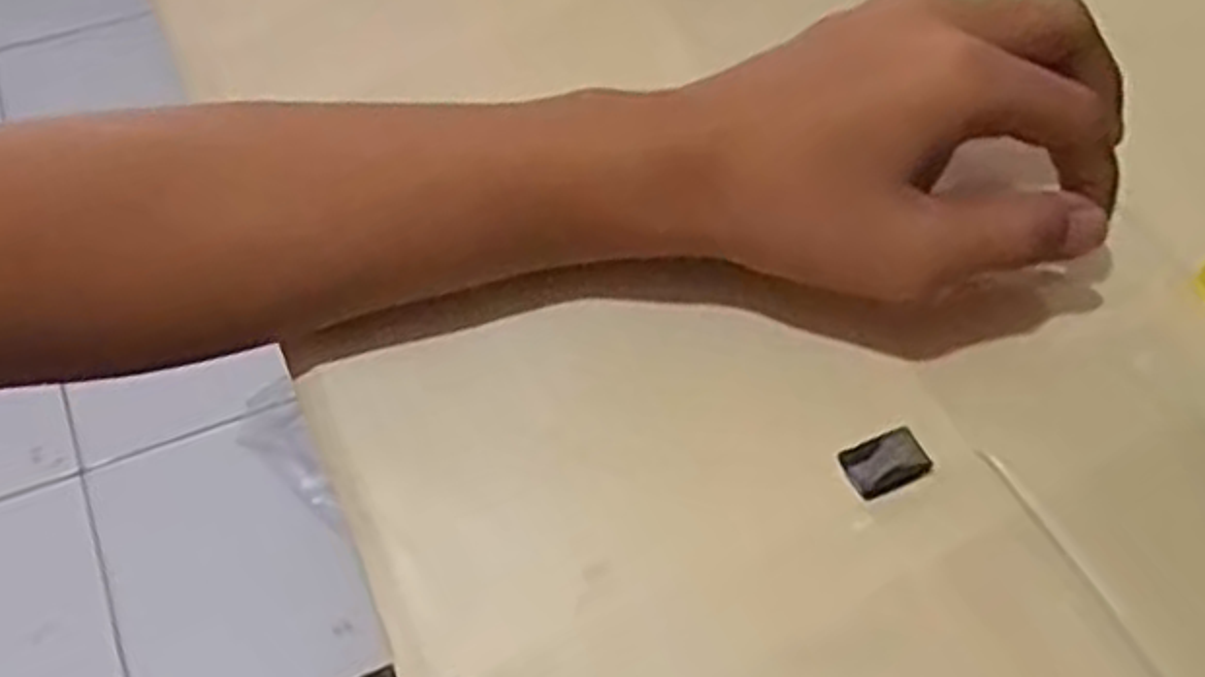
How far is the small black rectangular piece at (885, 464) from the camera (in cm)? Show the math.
Endpoints: (847, 480), (922, 446)
Physical span ≈ 2.2 cm
Span in the image = √((922 − 847)² + (480 − 446)²) = 82 px
Focal length ≈ 1140 px
Depth = focal length × physical span ÷ span in the image = 1140 × 2.2 ÷ 82 = 30.6 cm
